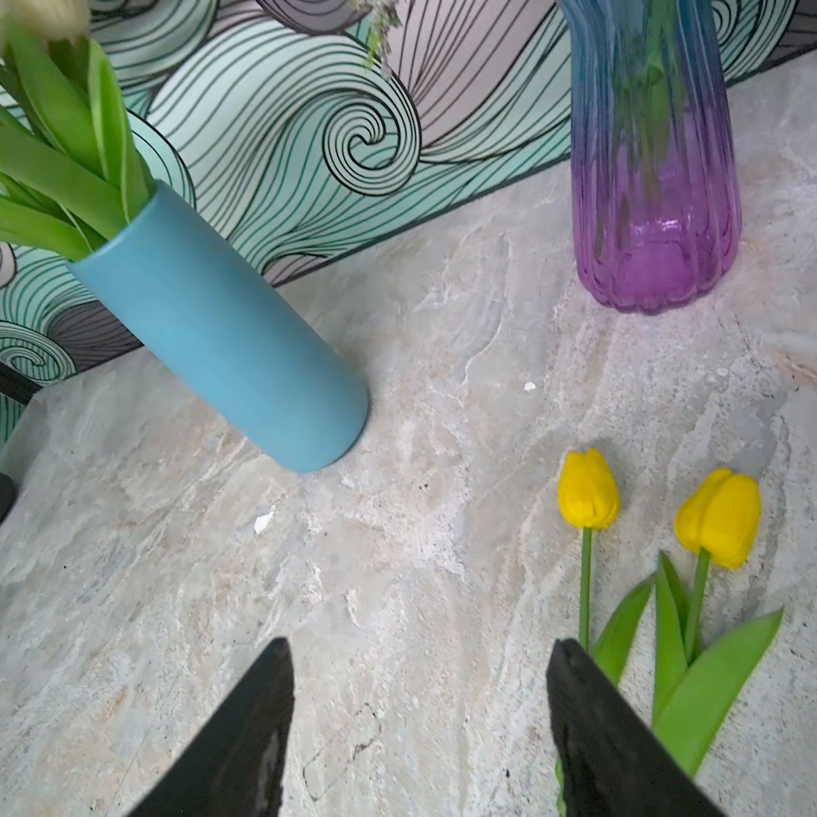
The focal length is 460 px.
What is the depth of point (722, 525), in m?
0.23
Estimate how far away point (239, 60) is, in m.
0.46
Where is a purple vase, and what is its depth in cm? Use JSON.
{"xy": [659, 222], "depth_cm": 28.8}
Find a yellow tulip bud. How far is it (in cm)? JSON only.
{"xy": [718, 517], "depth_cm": 23.3}
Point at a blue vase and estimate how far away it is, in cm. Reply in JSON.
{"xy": [169, 276], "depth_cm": 26.5}
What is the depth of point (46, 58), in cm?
20.0
